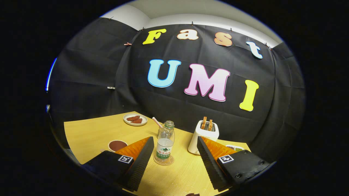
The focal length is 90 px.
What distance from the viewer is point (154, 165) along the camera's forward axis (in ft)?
0.83

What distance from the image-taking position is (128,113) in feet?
2.62

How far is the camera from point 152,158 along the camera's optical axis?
0.967 feet

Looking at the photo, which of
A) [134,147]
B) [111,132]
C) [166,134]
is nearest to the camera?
[134,147]

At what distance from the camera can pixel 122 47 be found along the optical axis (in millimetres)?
814

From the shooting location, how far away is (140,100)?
87.6 centimetres

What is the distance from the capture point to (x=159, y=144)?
0.862ft

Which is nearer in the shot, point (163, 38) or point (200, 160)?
point (200, 160)

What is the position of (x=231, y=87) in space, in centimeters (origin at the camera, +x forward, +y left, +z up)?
(60.0, -42.9, 12.4)

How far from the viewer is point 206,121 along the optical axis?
0.55 metres

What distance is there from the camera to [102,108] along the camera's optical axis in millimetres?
798

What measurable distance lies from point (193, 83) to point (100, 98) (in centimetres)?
104.7

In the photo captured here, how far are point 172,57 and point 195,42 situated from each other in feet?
0.99

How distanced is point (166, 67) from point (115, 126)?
69.9 cm

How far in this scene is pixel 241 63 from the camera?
0.56 meters

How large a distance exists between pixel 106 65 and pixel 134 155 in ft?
3.87

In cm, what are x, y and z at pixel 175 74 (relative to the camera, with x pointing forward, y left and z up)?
(73.0, 1.2, 26.8)

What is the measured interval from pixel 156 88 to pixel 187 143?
0.59 m

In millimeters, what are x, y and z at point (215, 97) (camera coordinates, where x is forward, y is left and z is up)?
(642, -293, 40)

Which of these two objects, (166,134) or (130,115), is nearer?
(166,134)

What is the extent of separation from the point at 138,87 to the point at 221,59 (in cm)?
86.1

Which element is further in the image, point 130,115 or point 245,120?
point 130,115

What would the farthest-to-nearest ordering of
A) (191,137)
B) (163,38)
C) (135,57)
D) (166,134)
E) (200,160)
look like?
1. (135,57)
2. (163,38)
3. (191,137)
4. (200,160)
5. (166,134)
